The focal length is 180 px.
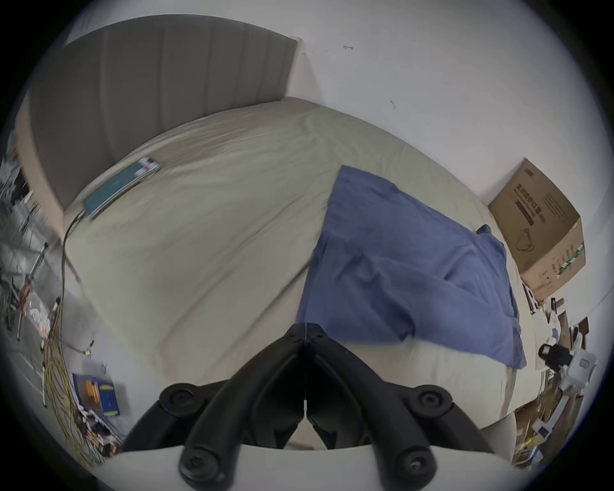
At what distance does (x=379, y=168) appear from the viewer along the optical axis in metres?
0.43

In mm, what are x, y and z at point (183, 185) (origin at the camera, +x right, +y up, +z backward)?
(-189, 92, -226)

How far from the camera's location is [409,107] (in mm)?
685

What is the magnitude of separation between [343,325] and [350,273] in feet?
0.21

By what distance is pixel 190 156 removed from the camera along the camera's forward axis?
0.27 m

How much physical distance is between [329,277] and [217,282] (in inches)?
4.67

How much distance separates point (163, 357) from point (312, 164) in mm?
377

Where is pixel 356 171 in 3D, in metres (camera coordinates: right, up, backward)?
(0.105, 0.158, -0.357)

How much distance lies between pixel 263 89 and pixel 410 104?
750 mm

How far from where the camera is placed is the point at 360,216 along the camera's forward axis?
10.80 inches

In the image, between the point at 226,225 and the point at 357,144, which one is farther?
the point at 357,144

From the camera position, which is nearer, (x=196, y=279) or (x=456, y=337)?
(x=196, y=279)

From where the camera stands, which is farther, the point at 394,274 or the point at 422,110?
the point at 422,110

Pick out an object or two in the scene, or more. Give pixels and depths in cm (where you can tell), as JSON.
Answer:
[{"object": "shirt", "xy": [398, 275], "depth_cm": 22.2}, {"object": "grey headboard", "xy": [159, 92]}]

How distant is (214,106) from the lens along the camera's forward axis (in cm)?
42.3

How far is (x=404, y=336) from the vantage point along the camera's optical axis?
18.2 centimetres

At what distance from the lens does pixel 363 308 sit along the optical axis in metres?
0.19

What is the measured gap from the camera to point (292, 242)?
0.22 metres
